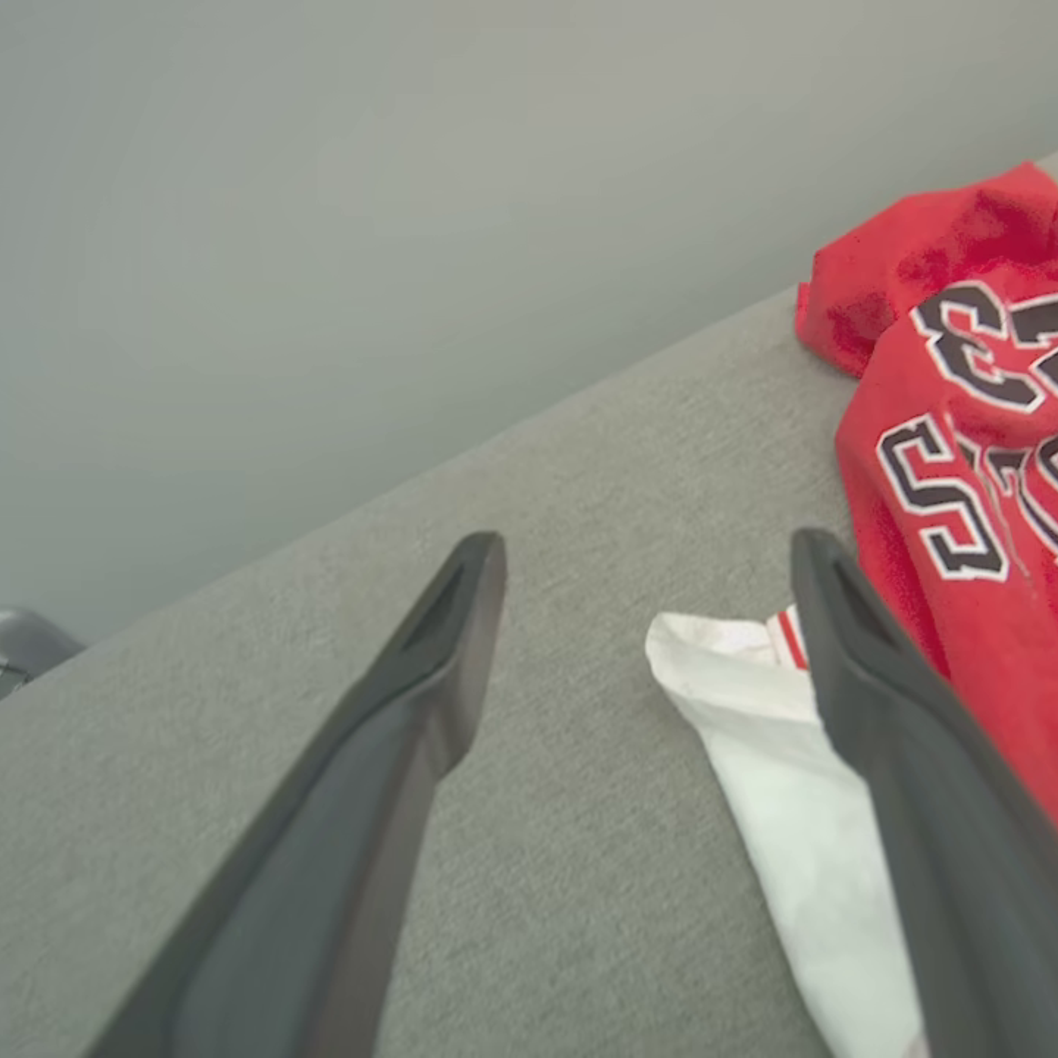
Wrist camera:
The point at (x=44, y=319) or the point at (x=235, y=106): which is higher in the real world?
The point at (x=235, y=106) is higher.
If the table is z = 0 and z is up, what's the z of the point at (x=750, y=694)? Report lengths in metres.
It's 0.02 m up.
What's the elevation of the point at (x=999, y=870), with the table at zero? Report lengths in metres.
Its height is 0.16 m.
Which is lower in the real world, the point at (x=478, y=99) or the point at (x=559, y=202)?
The point at (x=559, y=202) is lower.
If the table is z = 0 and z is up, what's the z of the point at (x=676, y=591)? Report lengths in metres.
Its height is 0.00 m.
